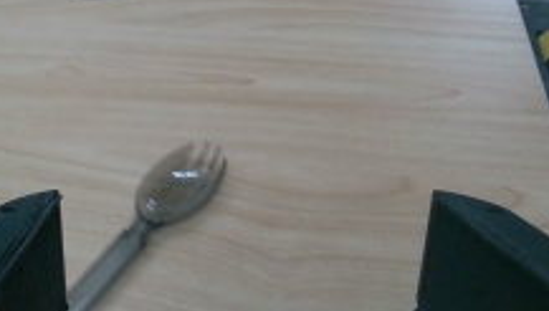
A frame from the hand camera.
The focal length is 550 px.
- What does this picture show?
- A grey, see-through spork lies on a light wood-grain surface, with dark gripper fingers at the left and right edges of the view.
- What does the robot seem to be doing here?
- It seems to be getting ready to pick up the spork.
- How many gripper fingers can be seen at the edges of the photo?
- Two gripper fingers can be seen.
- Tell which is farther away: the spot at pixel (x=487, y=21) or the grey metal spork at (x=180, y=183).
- The spot at pixel (x=487, y=21).
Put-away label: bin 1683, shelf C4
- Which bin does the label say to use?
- Bin 1683
